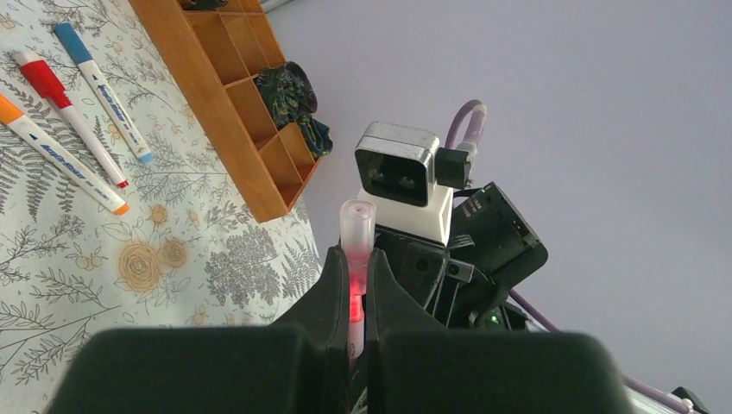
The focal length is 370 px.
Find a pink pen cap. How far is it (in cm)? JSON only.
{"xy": [356, 210], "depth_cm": 12.9}
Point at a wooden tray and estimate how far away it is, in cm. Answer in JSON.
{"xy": [217, 45], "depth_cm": 48.3}
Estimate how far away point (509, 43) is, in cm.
66.0
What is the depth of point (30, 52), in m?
0.274
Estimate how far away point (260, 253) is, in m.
0.491
